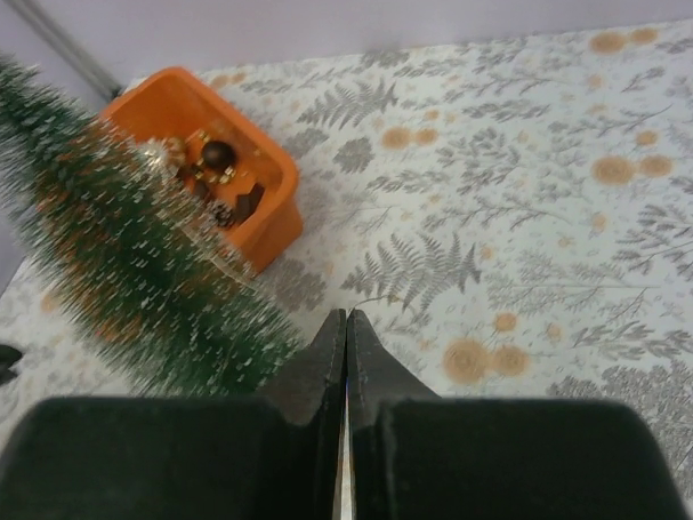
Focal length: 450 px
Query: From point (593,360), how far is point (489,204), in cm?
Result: 20.0
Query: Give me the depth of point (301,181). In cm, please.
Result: 62.2
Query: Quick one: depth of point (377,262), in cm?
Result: 52.2
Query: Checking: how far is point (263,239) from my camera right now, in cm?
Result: 51.4
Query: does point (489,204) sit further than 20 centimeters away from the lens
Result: yes
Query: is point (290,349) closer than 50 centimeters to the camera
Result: yes
